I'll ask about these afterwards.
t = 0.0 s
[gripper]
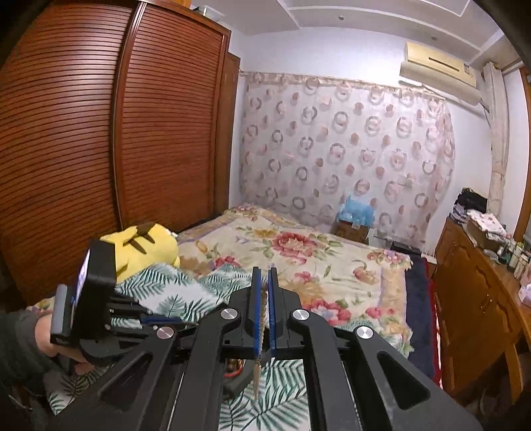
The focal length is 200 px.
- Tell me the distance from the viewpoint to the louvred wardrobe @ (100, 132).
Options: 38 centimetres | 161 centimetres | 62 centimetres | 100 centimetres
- 62 centimetres
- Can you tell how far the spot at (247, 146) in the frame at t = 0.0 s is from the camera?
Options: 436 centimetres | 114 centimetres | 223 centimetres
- 223 centimetres
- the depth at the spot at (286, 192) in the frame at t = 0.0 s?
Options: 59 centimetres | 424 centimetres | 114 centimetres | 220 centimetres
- 220 centimetres
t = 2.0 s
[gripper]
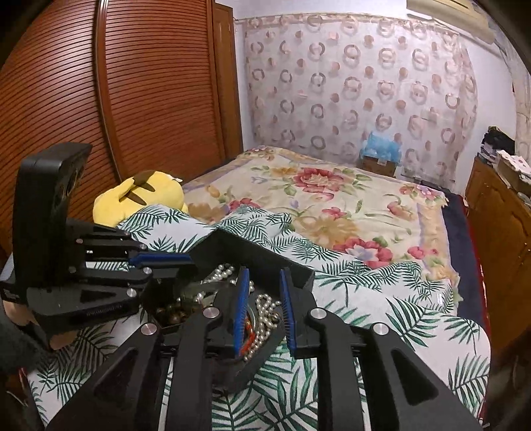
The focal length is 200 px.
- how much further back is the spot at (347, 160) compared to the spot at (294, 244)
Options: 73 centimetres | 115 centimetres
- 115 centimetres
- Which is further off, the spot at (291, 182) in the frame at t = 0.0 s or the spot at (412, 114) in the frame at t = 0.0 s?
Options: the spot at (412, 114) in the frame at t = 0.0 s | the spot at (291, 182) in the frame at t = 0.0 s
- the spot at (291, 182) in the frame at t = 0.0 s
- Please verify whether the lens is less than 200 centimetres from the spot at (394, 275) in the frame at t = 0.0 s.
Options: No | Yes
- Yes
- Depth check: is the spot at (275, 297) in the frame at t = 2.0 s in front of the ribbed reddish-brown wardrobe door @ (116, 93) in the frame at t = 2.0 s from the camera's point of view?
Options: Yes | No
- Yes
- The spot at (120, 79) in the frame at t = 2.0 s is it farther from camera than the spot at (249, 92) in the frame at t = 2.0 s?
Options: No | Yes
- No
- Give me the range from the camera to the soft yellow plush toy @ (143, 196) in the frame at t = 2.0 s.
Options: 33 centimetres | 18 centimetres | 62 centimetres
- 62 centimetres
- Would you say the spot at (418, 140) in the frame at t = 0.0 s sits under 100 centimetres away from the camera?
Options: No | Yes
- No
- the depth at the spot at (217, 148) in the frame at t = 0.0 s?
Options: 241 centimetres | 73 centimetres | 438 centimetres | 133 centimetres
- 133 centimetres
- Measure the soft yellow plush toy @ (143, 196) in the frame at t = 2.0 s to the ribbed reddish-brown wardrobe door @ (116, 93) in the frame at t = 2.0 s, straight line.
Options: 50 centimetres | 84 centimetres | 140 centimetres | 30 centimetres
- 50 centimetres
